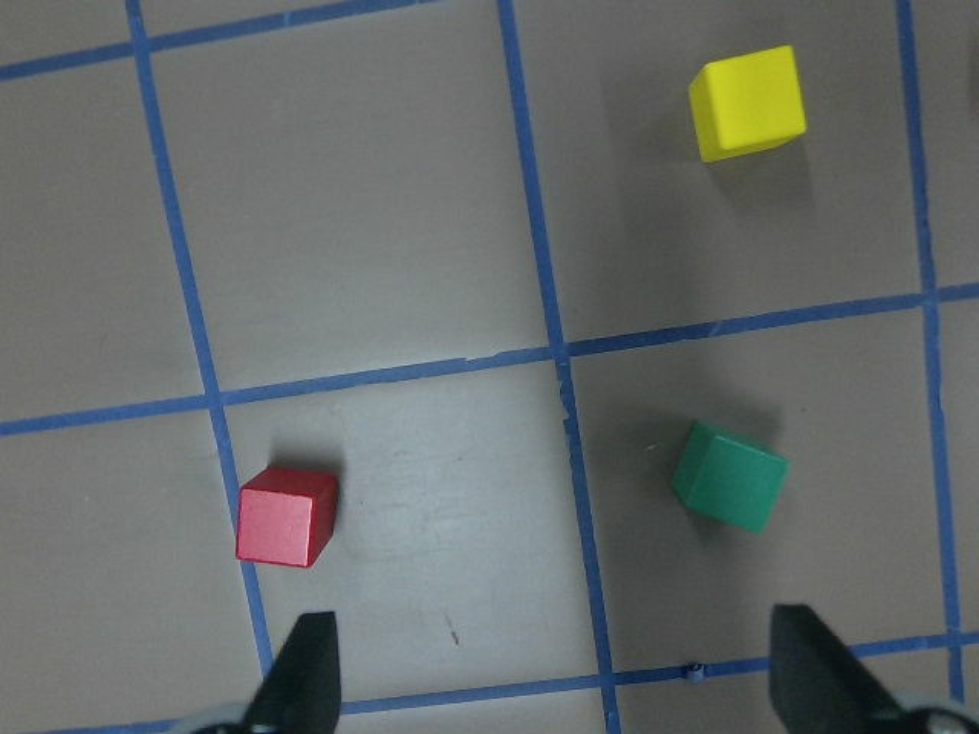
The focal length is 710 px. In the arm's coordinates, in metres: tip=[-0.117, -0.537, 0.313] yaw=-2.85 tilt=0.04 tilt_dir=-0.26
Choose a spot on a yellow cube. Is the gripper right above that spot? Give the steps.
Yellow cube: pixel (745, 98)
Going straight down, the gripper lands at: (534, 412)
Gap right in the image ≈ 0.122 m
Gap up in the image ≈ 0.186 m
Image right, in the arm's axes = (cos(yaw), sin(yaw)) = (cos(-2.85), sin(-2.85)) = (-0.958, -0.287)
Image up, in the arm's axes = (-sin(yaw), cos(yaw)) = (0.287, -0.958)
Move = gap right * image right + gap up * image up = 0.122 * (-0.958, -0.287) + 0.186 * (0.287, -0.958) = (-0.063, -0.213) m
Target = tip + move = (-0.117, -0.537) + (-0.063, -0.213) = (-0.180, -0.750) m
Length of the move = sqrt((-0.063)^2 + (-0.213)^2) = 0.222 m
Lined up (within 0.02 m)? 0.222 >= 0.02, so no
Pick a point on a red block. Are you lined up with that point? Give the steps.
Red block: pixel (286, 505)
Going straight down, the gripper lands at: (534, 412)
Gap right in the image ≈ -0.156 m
Gap up in the image ≈ -0.050 m
Image right, in the arm's axes = (cos(yaw), sin(yaw)) = (cos(-2.85), sin(-2.85)) = (-0.958, -0.287)
Image up, in the arm's axes = (-sin(yaw), cos(yaw)) = (0.287, -0.958)
Move = gap right * image right + gap up * image up = -0.156 * (-0.958, -0.287) + (-0.050) * (0.287, -0.958) = (0.135, 0.093) m
Target = tip + move = (-0.117, -0.537) + (0.135, 0.093) = (0.018, -0.444) m
Length of the move = sqrt(0.135^2 + 0.093^2) = 0.164 m
Lined up (within 0.02 m)? 0.164 >= 0.02, so no
